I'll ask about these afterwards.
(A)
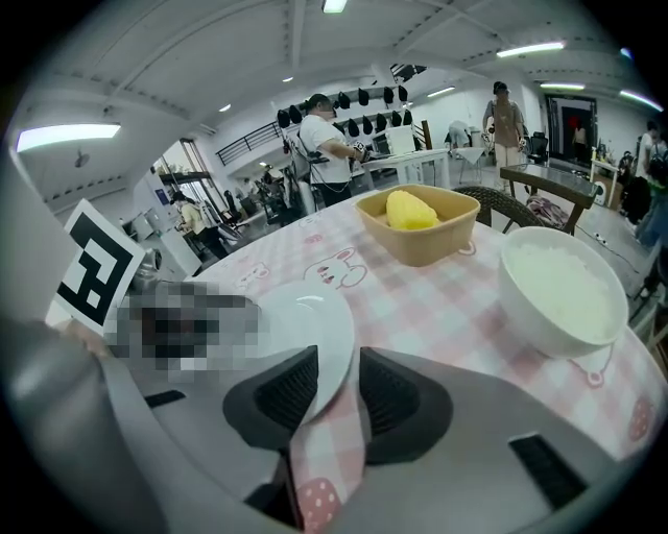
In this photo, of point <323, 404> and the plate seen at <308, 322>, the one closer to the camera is point <323, 404>.
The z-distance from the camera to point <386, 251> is 193 mm.
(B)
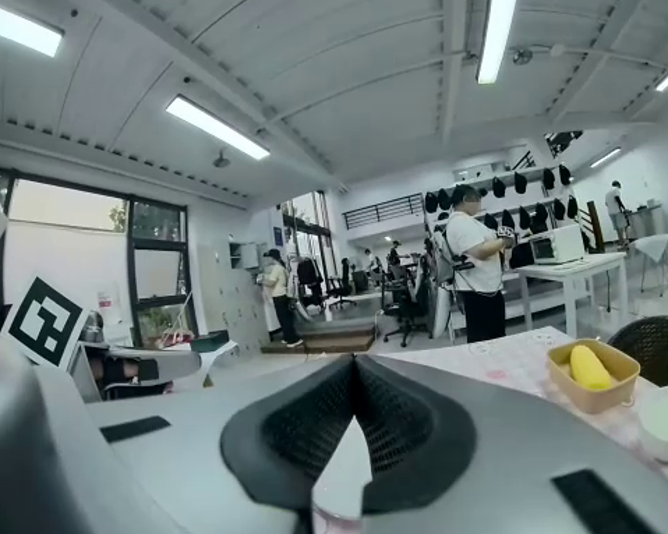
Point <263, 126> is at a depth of 2075 mm.
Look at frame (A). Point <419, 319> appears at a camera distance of 114 mm.
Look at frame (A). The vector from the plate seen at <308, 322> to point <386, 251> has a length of 125 mm.
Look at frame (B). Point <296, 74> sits 1590 mm from the camera.
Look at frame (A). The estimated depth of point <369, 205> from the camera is 254 mm.
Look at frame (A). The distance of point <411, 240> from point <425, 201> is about 135 mm.
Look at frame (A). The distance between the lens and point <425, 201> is 215 mm.
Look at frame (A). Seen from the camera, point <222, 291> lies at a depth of 275 mm.
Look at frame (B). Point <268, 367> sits 2719 mm from the camera.
